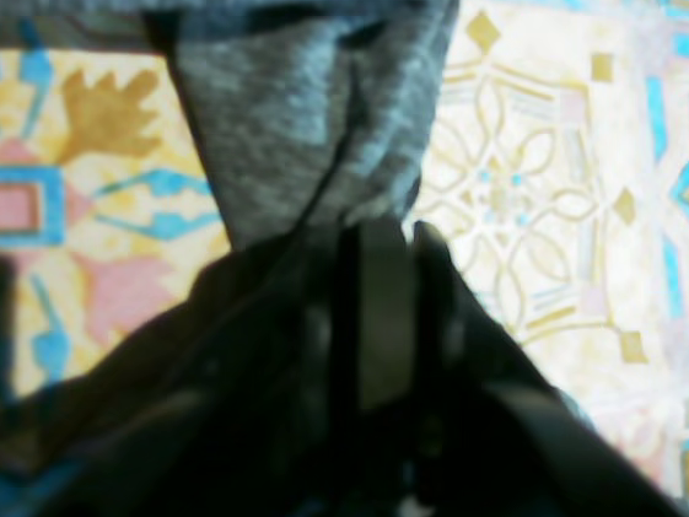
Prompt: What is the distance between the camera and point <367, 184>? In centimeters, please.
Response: about 12.2 cm

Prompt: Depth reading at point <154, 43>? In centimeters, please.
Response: about 12.0 cm

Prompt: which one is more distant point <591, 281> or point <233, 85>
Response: point <591, 281>

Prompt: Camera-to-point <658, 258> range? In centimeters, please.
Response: about 15.8 cm

